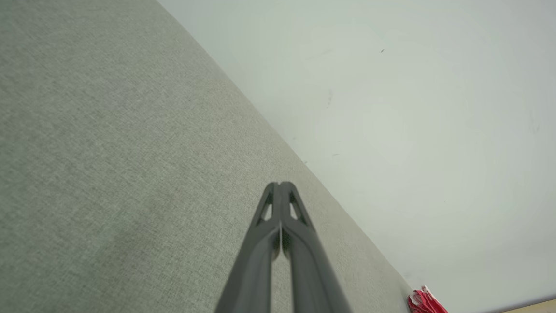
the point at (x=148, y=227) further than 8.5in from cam no
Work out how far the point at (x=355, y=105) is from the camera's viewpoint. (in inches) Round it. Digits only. 25
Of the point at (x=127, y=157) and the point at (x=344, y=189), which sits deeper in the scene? point at (x=344, y=189)
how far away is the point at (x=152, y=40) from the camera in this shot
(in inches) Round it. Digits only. 10
